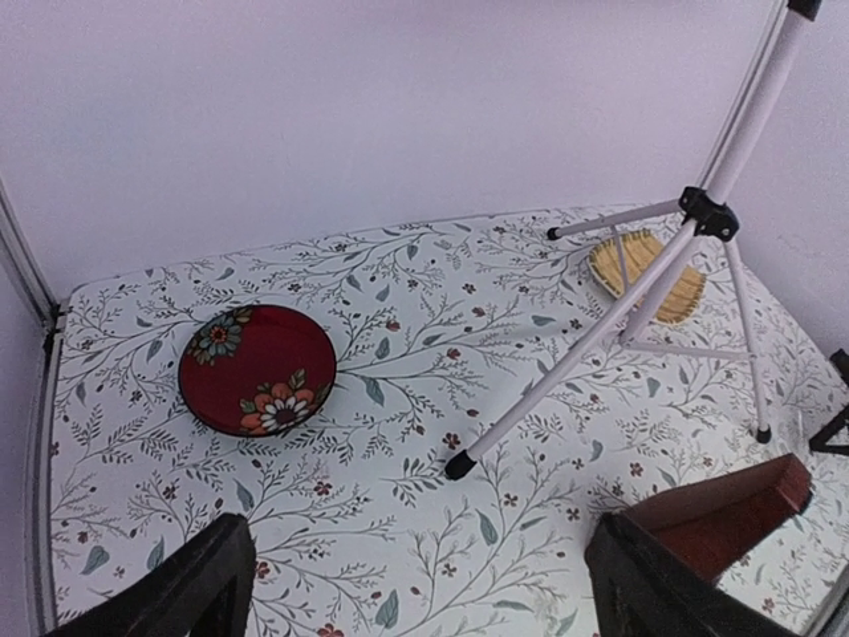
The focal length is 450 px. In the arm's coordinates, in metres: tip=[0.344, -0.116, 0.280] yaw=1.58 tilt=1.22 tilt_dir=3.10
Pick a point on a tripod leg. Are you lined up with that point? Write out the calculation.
Tripod leg: at (467, 458)
Going straight down, the gripper lands at: (369, 626)
Offset right in the picture ≈ 0.076 m
Offset up in the picture ≈ 0.143 m
Picture right, in the arm's axes = (cos(yaw), sin(yaw)) = (cos(1.58), sin(1.58)) = (-0.009, 1.000)
Picture up, in the arm's axes = (-sin(yaw), cos(yaw)) = (-1.000, -0.009)
Move = offset right * picture right + offset up * picture up = 0.076 * (-0.009, 1.000) + 0.143 * (-1.000, -0.009) = (-0.144, 0.075) m
Goal = tip + move = (0.344, -0.116) + (-0.144, 0.075) = (0.200, -0.041) m
Length of the move = sqrt((-0.144)^2 + 0.075^2) = 0.162 m
Lined up (within 0.02 m)? 0.162 >= 0.02, so no
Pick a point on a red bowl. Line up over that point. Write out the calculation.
Red bowl: at (258, 368)
Going straight down, the gripper lands at: (369, 626)
Offset right in the picture ≈ -0.127 m
Offset up in the picture ≈ 0.231 m
Picture right, in the arm's axes = (cos(yaw), sin(yaw)) = (cos(1.58), sin(1.58)) = (-0.009, 1.000)
Picture up, in the arm's axes = (-sin(yaw), cos(yaw)) = (-1.000, -0.009)
Move = offset right * picture right + offset up * picture up = -0.127 * (-0.009, 1.000) + 0.231 * (-1.000, -0.009) = (-0.230, -0.129) m
Goal = tip + move = (0.344, -0.116) + (-0.230, -0.129) = (0.114, -0.245) m
Length of the move = sqrt((-0.230)^2 + (-0.129)^2) = 0.264 m
Lined up already (within 0.02 m)? 0.264 >= 0.02, so no
